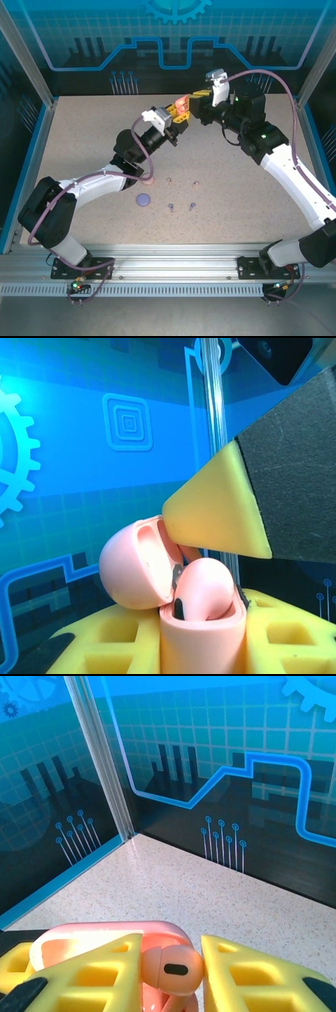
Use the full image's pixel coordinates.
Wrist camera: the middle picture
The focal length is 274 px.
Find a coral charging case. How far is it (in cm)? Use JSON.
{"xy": [201, 635], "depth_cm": 6.1}
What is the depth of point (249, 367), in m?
0.691
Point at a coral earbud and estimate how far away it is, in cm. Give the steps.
Position in the image: (204, 591)
Endpoints: (176, 587), (233, 593)
Span in the image = √((233 − 176)² + (593 − 587)²) = 57 px
Physical span ≈ 1.5 cm
Depth = focal length × physical span / span in the image = 274 × 1.5 / 57 = 7.2 cm
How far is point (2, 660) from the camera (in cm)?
40.7
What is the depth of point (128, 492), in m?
0.577
